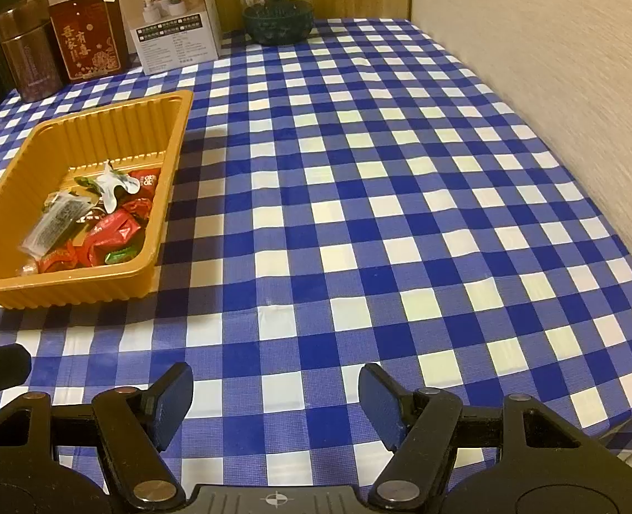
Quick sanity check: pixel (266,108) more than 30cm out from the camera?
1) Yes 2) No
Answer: 1) Yes
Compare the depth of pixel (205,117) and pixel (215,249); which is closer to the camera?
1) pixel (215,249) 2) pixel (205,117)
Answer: 1) pixel (215,249)
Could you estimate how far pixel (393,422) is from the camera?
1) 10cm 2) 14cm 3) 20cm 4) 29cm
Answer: 1) 10cm
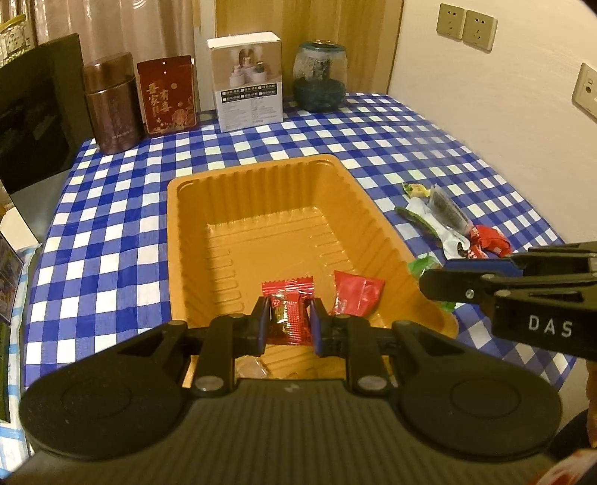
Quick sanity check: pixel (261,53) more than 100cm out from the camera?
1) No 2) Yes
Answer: 1) No
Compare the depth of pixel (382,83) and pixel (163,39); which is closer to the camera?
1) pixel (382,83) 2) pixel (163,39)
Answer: 1) pixel (382,83)
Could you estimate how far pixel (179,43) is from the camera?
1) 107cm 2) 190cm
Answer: 1) 107cm
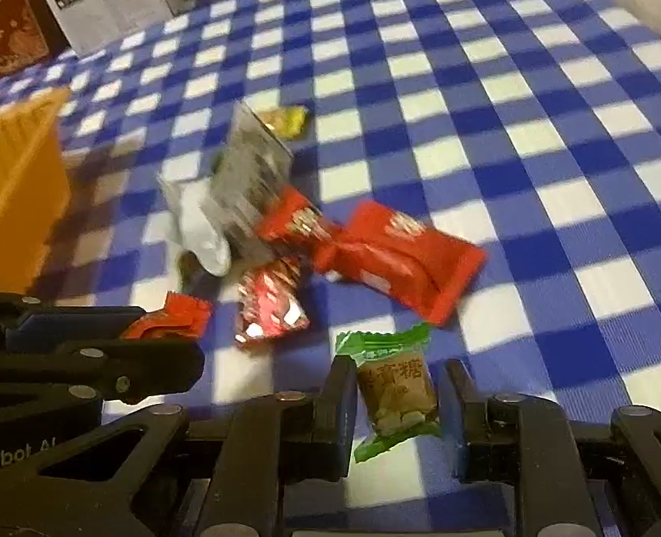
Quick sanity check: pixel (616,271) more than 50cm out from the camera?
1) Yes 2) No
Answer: 2) No
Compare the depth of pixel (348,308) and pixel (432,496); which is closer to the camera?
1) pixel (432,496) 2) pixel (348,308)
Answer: 1) pixel (432,496)
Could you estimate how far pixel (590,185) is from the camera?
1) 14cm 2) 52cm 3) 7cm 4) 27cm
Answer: 4) 27cm
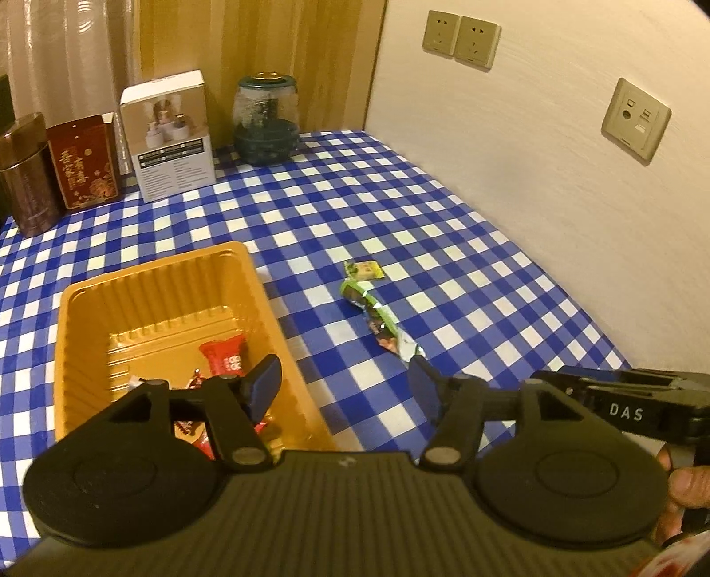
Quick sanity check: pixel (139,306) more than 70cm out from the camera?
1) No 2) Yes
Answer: 1) No
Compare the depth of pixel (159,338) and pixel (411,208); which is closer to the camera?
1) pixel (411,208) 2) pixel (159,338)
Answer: 2) pixel (159,338)
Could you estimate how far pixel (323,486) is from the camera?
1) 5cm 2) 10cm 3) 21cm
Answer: 1) 5cm
